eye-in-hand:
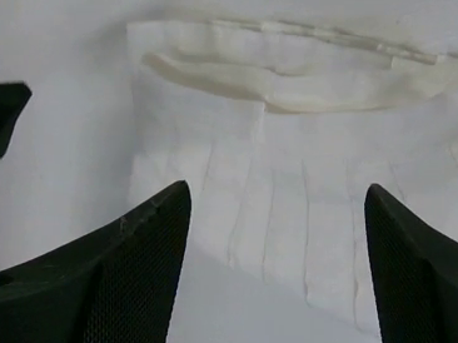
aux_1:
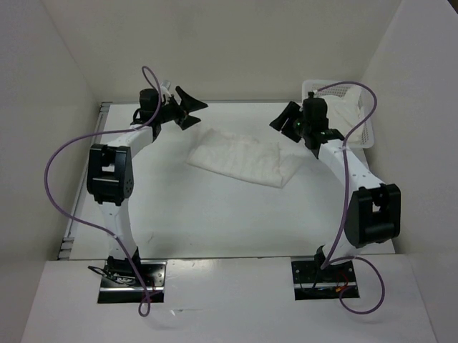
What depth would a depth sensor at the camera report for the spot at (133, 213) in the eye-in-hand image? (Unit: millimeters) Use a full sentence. The camera's distance to the spot at (133, 213) in the eye-in-hand image comes out to 121 millimeters.
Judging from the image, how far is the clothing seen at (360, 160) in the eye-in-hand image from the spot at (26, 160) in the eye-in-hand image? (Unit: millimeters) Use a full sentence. The actual distance between the clothing seen at (360, 160) in the eye-in-hand image and the spot at (26, 160) in the eye-in-hand image is close to 507 millimeters.
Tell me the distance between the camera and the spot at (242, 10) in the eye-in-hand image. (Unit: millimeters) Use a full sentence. The spot at (242, 10) in the eye-in-hand image appears at a camera distance of 409 millimeters.
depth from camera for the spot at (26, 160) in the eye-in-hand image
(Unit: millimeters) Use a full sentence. In camera coordinates, the spot at (26, 160) in the eye-in-hand image has a depth of 696 millimeters.
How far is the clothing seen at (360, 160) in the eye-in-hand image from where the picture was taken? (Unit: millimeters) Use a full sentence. The estimated depth of the clothing seen at (360, 160) in the eye-in-hand image from the camera is 340 millimeters.
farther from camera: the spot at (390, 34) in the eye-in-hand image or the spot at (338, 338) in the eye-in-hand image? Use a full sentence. Between the spot at (390, 34) in the eye-in-hand image and the spot at (338, 338) in the eye-in-hand image, the more distant from the lens is the spot at (338, 338) in the eye-in-hand image.
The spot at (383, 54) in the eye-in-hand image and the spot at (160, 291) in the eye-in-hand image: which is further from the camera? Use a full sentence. Comparing how far the spot at (383, 54) in the eye-in-hand image and the spot at (160, 291) in the eye-in-hand image are from the camera, the farther is the spot at (383, 54) in the eye-in-hand image.
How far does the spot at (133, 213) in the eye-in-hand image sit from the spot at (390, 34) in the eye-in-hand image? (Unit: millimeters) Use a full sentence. A string stretched from the spot at (390, 34) in the eye-in-hand image to the spot at (133, 213) in the eye-in-hand image would measure 256 millimeters.
